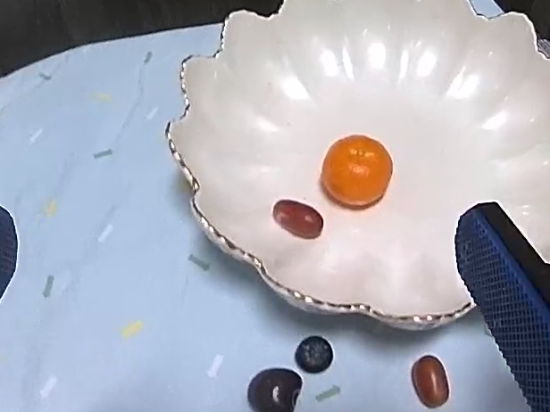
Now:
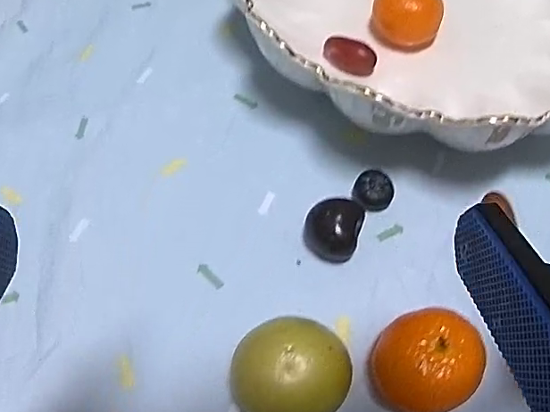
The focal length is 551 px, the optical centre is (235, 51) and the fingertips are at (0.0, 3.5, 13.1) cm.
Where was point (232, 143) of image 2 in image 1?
[186, 305]
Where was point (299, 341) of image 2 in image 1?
out of view
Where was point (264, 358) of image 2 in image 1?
out of view
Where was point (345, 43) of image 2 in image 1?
[294, 206]
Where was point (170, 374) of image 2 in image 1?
out of view
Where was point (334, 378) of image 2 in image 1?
out of view
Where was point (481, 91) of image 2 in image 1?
[426, 250]
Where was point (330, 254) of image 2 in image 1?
out of view
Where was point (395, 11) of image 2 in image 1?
[343, 175]
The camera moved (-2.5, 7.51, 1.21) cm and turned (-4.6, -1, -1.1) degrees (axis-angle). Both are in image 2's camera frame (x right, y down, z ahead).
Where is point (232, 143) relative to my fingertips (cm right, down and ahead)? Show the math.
In image 1: (186, 305)
Lens distortion: too large to triangulate
Depth ≈ 30.1 cm
Right of the camera = (x - centre x) · depth / focal length = (232 - 235) · 30.1 / 551 = -0.2 cm
Down from the camera = (y - centre y) · depth / focal length = (143 - 51) · 30.1 / 551 = 5.0 cm
From the fingertips = (right, down, depth) - fingertips = (-0.2, 5.0, 30.1) - (0.0, 3.5, 13.1) = (-0.2, 1.5, 17.0) cm
Between the fingers? no
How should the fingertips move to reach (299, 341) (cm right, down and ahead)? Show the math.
In image 1: out of view, so can't triangulate
Depth ≈ 18.1 cm
Right of the camera ≈ 2.4 cm
Down from the camera ≈ 10.6 cm
From the fingertips = (right, down, depth) - fingertips = (2.4, 10.6, 18.1) - (0.0, 3.5, 13.1) = (2.4, 7.1, 5.0) cm
Between the fingers? no
